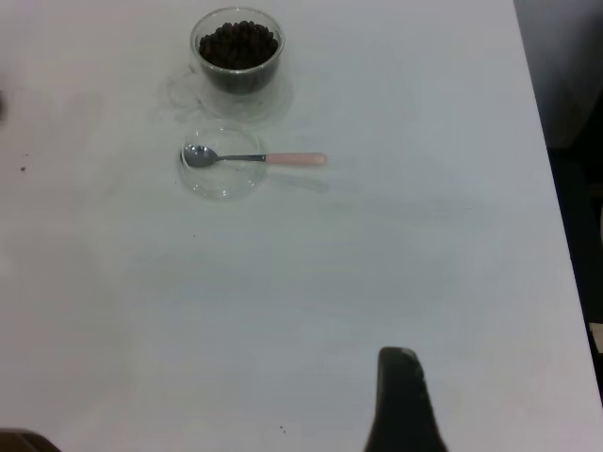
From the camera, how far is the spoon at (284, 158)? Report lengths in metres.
0.561 m
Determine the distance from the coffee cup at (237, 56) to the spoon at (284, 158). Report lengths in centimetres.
10.4 cm
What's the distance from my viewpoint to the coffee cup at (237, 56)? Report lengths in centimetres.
53.5 cm
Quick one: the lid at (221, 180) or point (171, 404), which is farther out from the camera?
the lid at (221, 180)
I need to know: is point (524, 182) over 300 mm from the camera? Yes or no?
yes
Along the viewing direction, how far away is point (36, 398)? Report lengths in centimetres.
44.9 cm
